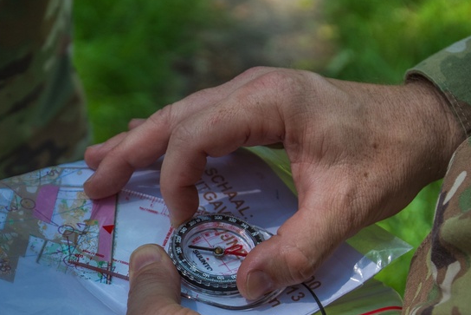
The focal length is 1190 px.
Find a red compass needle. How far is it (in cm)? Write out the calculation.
Pixel: (222, 251)
Edges: (188, 246), (248, 252)
Size in the image = √((248 − 188)² + (252 − 246)²) = 60 px
True size ≈ 3.2 cm
Depth = focal length × true size / size in the image = 1190 × 3.2 / 60 = 63.5 cm
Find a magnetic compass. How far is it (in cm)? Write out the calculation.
Pixel: (215, 258)
Edges: (208, 214), (222, 306)
Size in the image = √((222 − 208)² + (306 − 214)²) = 93 px
True size ≈ 5.0 cm
Depth = focal length × true size / size in the image = 1190 × 5.0 / 93 = 64.0 cm
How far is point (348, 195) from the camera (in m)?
0.629
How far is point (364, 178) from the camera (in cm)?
63.4
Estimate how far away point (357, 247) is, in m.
0.654
